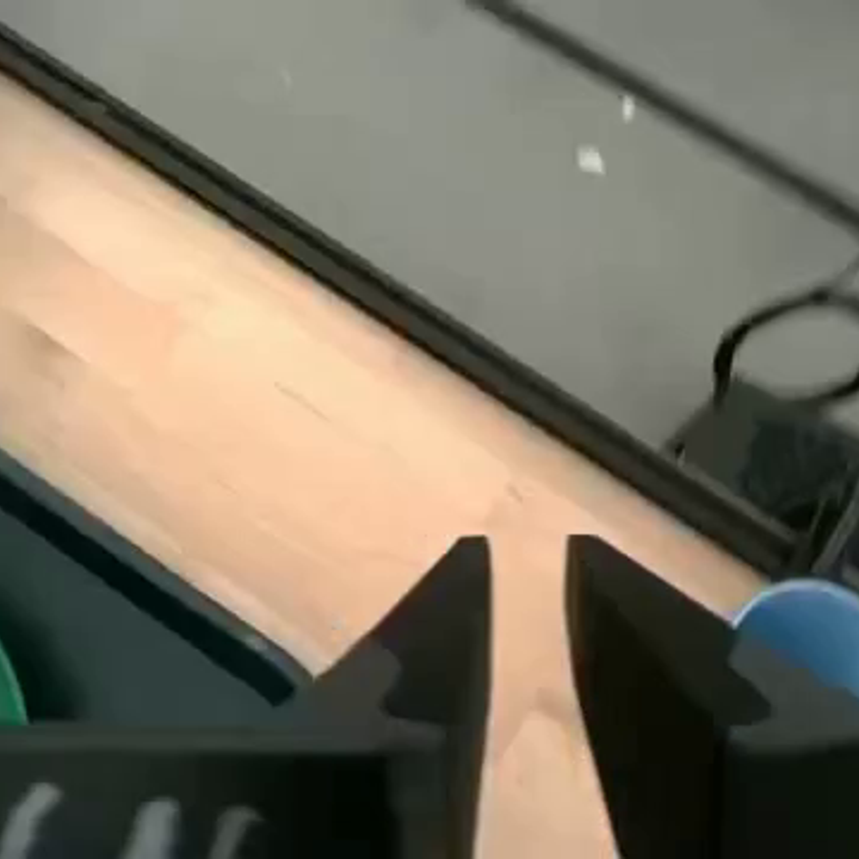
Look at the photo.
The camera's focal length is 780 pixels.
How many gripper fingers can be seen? Two gripper fingers
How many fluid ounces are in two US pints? 32 fluid ounces
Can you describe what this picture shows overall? A black gripper reaches in from the bottom over a light wooden surface with a dark edge. Beyond the edge is a grey area with a couple of pale specks and a dark object with a loop at the right. Parts of a round blue object and a dark tray-like item with something green are also in view.
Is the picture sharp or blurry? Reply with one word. Blurry
The cup @ x=838, y=652: left or right of the hand? Should be right.
How far into the scene is the cup @ x=838, y=652, counting from the camera? 296 mm from the camera.
